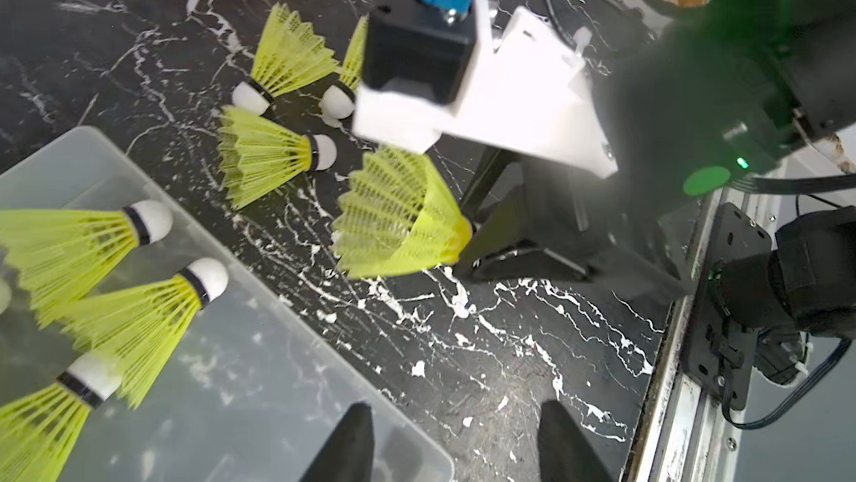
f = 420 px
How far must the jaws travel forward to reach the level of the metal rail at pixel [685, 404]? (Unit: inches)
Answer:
Around 7.5 in to go.
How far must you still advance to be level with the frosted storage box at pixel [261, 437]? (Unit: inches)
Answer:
4.2 in along the approach axis.
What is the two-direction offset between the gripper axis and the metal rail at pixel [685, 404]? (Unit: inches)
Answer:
The sideways and vertical offset from the gripper's axis to the metal rail at pixel [685, 404] is 8.0 in to the right and 9.7 in down.
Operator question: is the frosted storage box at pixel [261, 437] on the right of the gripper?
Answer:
No.
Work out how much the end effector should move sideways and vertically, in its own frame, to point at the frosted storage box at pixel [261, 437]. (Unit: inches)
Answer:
You'd move 4.9 in to the left and 6.4 in down.
